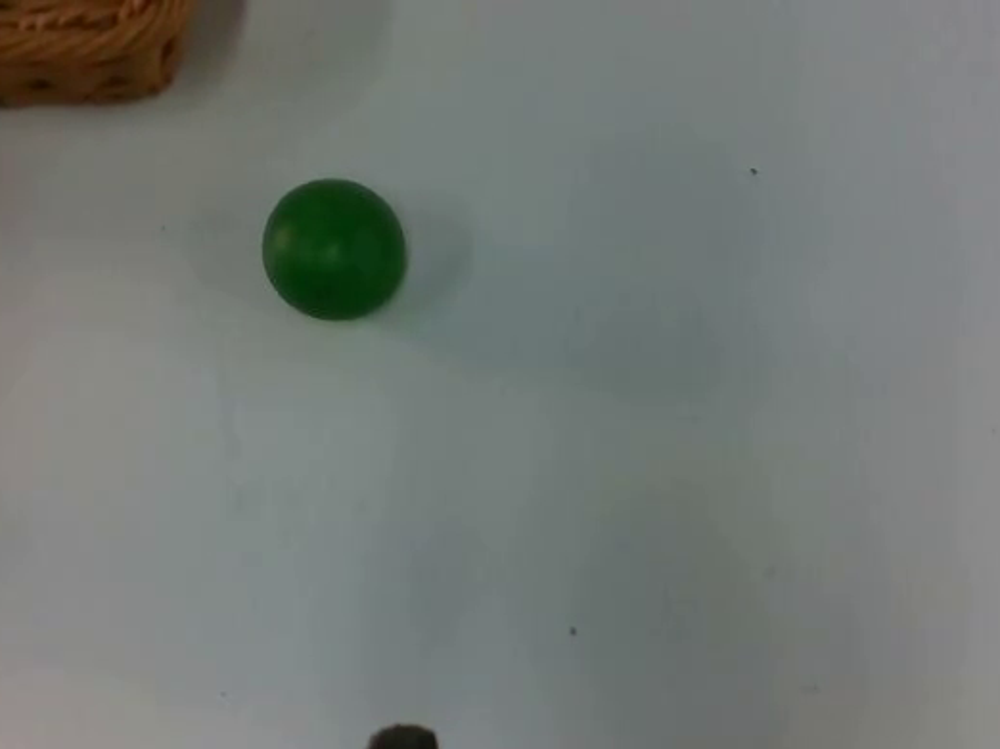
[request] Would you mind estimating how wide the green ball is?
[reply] roughly 4.5 cm
